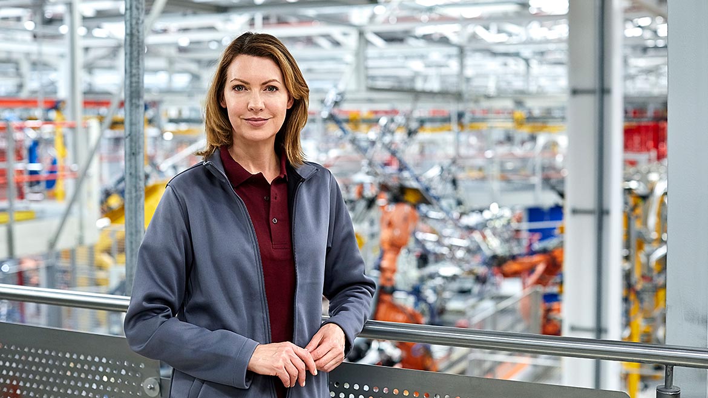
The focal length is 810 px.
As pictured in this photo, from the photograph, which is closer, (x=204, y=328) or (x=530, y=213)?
(x=204, y=328)

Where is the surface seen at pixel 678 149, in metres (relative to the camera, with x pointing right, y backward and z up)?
(0.89, -2.23, 0.14)

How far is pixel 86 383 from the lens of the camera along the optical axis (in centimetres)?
244

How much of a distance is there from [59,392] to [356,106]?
13.2 m

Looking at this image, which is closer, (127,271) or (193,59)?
(127,271)

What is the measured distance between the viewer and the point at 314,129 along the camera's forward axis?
20.8m

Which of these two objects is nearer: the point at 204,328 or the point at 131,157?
the point at 204,328

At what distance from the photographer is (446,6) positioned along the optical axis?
9.32 m

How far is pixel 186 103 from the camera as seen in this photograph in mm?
12367

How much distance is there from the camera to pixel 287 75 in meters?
1.70

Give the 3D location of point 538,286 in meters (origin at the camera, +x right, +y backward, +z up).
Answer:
(2.55, -11.24, -1.21)

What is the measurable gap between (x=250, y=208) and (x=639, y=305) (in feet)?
25.8

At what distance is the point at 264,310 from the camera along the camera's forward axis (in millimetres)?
1692

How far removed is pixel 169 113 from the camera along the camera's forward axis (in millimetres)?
15625

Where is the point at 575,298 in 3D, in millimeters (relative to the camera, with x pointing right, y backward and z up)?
(1682, -6180, -757)

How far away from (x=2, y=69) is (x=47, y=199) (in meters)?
9.37

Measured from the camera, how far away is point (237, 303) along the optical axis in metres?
1.67

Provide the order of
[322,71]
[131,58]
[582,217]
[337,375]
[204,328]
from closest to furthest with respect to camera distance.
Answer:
[204,328], [337,375], [131,58], [582,217], [322,71]

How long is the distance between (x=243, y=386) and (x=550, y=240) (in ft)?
37.2

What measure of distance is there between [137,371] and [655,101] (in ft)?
36.0

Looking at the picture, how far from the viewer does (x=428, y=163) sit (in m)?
17.9

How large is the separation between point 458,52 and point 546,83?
11263 millimetres

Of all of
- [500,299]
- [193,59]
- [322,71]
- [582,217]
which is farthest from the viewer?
[322,71]
